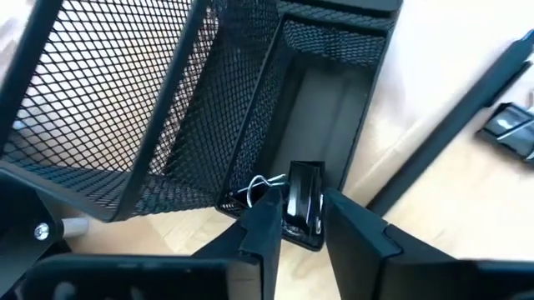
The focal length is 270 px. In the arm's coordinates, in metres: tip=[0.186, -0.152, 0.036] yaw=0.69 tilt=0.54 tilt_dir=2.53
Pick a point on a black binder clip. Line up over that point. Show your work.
Black binder clip: pixel (506, 132)
Going straight down, the gripper lands at: (294, 200)
Offset right in the image ≈ 0.104 m
Offset up in the image ≈ 0.032 m
Image right, in the arm's axes = (cos(yaw), sin(yaw)) = (cos(0.69), sin(0.69)) = (0.771, 0.637)
Image up, in the arm's axes = (-sin(yaw), cos(yaw)) = (-0.637, 0.771)
Move = offset right × image right + offset up × image up = 0.104 × (0.771, 0.637) + 0.032 × (-0.637, 0.771) = (0.060, 0.091) m
Goal = tip + move = (0.186, -0.152) + (0.060, 0.091) = (0.246, -0.061) m
Distance to move = √(0.060² + 0.091²) = 0.109 m
Lined up before moving (within 0.02 m)? 0.109 ≥ 0.02, so no
